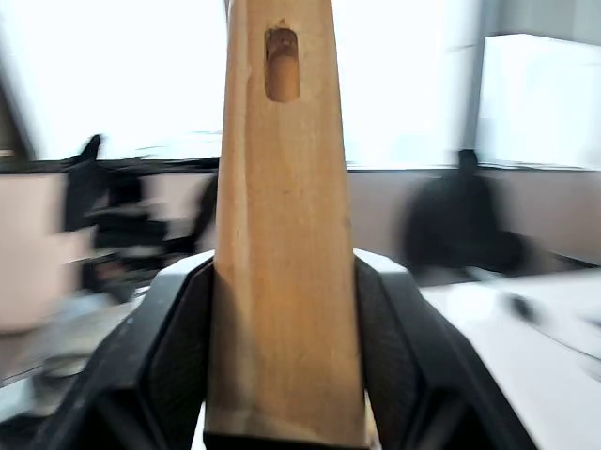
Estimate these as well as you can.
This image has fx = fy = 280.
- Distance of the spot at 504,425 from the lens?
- Approx. 4.5 cm.
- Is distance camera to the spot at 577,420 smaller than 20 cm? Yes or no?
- No.
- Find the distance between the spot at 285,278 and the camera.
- Approx. 7.9 cm.
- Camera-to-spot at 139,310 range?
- Approx. 6.3 cm.
